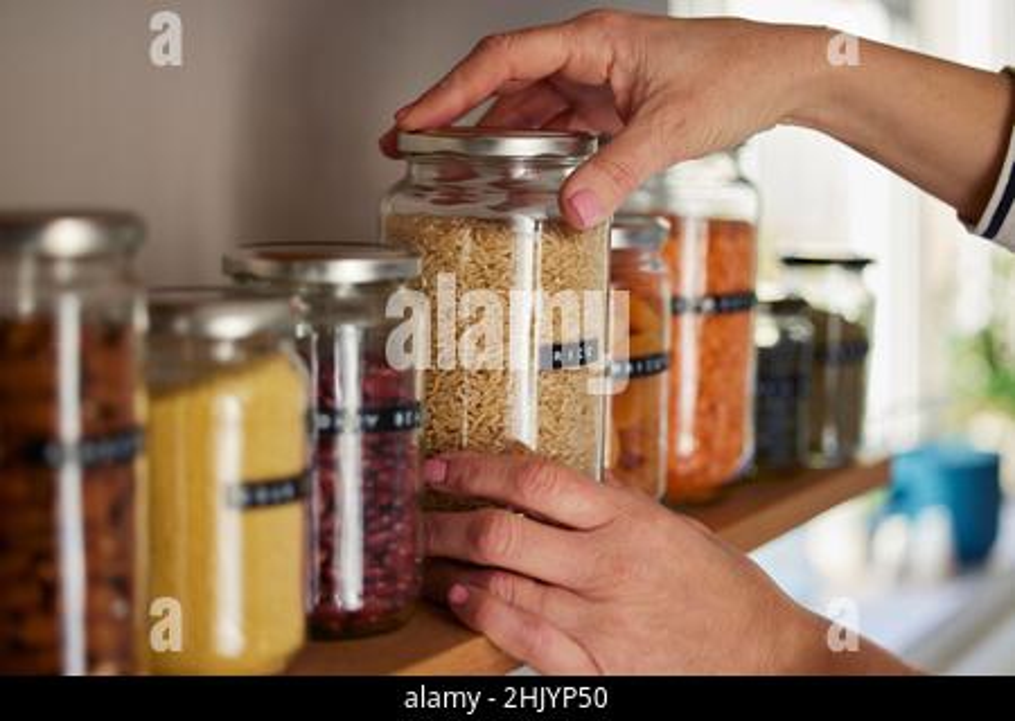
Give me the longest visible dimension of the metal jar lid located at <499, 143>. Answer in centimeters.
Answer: Around 8.2 cm long.
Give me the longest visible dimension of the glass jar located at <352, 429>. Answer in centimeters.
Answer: Around 14.9 cm long.
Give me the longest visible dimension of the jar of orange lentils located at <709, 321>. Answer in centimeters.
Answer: Around 16.9 cm long.
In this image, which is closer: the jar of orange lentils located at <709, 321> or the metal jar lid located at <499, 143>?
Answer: I'd say the metal jar lid.
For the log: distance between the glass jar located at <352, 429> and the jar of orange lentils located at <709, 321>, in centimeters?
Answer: Roughly 32.3 cm in a straight line.
